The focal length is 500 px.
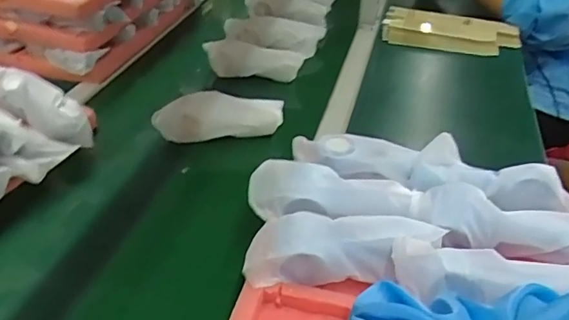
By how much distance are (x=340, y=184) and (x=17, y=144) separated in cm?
40.7

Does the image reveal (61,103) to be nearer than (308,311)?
No

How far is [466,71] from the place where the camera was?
1.107 m

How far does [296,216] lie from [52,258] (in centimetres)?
36.1

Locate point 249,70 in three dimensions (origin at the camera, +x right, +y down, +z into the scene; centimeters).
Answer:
(-6.5, -16.5, 91.3)

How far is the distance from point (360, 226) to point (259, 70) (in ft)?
1.585

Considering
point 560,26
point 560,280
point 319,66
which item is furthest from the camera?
point 560,26

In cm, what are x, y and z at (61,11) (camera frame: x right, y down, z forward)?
(-35.9, -23.9, 80.0)

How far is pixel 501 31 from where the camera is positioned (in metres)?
1.120

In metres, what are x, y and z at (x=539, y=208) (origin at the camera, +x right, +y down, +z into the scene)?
(0.289, 0.055, 0.564)

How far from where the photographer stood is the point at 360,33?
1.132 metres

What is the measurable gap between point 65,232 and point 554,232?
0.602 meters

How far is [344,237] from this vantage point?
49.8 centimetres

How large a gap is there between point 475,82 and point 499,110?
131mm

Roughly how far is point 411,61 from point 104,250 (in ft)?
2.446

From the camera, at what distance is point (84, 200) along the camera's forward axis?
730 millimetres

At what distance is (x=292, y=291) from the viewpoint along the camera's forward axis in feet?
1.619

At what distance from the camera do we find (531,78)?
49.21 inches

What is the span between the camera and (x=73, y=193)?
0.727 meters

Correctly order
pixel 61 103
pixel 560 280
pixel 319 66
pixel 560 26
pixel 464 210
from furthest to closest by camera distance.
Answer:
pixel 560 26
pixel 319 66
pixel 61 103
pixel 464 210
pixel 560 280

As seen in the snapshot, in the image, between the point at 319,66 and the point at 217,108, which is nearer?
the point at 217,108

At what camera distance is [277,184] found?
0.563 m

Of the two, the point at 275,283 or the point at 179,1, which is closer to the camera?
the point at 275,283
